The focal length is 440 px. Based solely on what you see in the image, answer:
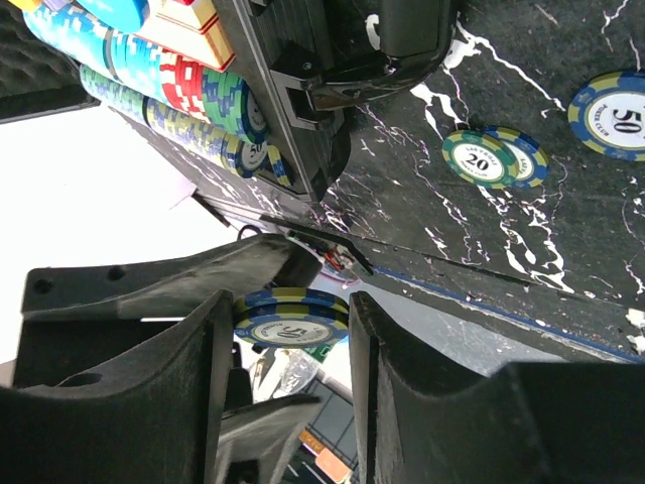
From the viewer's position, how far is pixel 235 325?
14.5cm

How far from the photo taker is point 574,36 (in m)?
0.146

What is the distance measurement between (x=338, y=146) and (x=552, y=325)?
238mm

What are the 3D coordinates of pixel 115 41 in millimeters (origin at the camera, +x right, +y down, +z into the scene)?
(-108, -104, 225)

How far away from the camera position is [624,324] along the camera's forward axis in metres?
0.287

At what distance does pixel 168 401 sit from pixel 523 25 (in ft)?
0.531

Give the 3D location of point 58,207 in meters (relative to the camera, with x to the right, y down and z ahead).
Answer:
(-0.403, -0.053, 0.657)

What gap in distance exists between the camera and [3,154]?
23.67 inches

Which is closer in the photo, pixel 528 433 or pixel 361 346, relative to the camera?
pixel 528 433

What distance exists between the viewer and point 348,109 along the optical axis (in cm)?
26.5

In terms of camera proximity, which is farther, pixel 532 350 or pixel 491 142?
pixel 532 350

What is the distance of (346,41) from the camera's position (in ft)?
0.691

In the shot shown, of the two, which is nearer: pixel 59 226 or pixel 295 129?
pixel 295 129

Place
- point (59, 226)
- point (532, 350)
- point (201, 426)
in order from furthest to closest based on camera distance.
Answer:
point (59, 226) > point (532, 350) > point (201, 426)

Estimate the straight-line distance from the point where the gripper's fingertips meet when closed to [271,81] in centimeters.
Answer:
9.1

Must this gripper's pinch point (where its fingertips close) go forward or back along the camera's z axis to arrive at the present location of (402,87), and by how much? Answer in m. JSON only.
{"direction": "forward", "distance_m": 0.034}

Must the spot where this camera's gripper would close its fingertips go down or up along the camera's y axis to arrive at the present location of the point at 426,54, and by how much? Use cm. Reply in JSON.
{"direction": "up", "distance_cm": 9.0}

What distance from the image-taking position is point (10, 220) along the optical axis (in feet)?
2.042

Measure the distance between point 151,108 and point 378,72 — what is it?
0.167 metres

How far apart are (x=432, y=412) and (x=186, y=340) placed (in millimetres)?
61

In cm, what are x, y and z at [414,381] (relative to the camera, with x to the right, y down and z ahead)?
(1.5, 2.2, 7.0)

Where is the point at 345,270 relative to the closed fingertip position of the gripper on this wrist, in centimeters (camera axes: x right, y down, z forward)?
(4.2, 2.1, 45.5)

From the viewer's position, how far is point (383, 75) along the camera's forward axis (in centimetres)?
17.5

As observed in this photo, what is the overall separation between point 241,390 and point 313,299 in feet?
0.302

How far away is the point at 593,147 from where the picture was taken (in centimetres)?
17.5

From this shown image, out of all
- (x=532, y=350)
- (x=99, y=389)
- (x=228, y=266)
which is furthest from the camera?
(x=532, y=350)

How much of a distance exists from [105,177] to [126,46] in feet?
1.729
